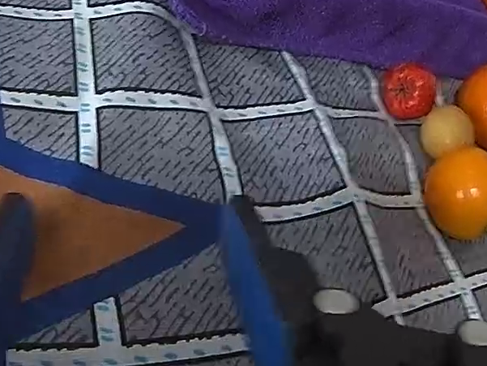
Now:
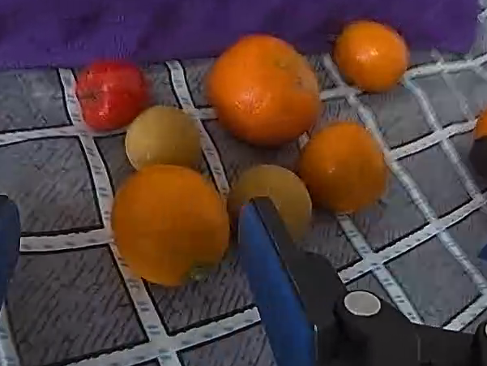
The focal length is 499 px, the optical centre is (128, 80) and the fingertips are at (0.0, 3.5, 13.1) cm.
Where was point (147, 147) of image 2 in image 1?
[448, 135]
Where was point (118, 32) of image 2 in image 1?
[411, 42]
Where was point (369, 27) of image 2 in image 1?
out of view
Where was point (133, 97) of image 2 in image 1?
[430, 96]
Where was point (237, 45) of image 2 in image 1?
[483, 70]
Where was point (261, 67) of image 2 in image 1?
out of view
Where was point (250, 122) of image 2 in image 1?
out of view
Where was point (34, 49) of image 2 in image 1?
[351, 44]
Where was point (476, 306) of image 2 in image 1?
out of view
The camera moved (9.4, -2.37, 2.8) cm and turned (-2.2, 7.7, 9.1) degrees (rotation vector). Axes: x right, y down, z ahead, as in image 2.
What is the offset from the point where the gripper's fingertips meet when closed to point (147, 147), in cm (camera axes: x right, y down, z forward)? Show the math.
In image 1: (448, 135)
Lens distortion: too large to triangulate
Depth ≈ 14.9 cm
Right of the camera = (x - centre x) * depth / focal length = (147 - 128) * 14.9 / 499 = 0.6 cm
Down from the camera = (y - centre y) * depth / focal length = (147 - 80) * 14.9 / 499 = 2.0 cm
Offset = (right, down, depth) - fingertips = (0.6, 2.0, 14.9) - (0.0, 3.5, 13.1) = (0.6, -1.5, 1.8) cm
If I closed now, would that point be between the fingertips? no
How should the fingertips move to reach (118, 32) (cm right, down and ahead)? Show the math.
In image 1: (411, 42)
Lens distortion: too large to triangulate
Depth ≈ 17.3 cm
Right of the camera = (x - centre x) * depth / focal length = (118 - 128) * 17.3 / 499 = -0.3 cm
Down from the camera = (y - centre y) * depth / focal length = (32 - 80) * 17.3 / 499 = -1.7 cm
Offset = (right, down, depth) - fingertips = (-0.3, -1.7, 17.3) - (0.0, 3.5, 13.1) = (-0.3, -5.2, 4.2) cm
If I closed now, would that point be between the fingertips? no
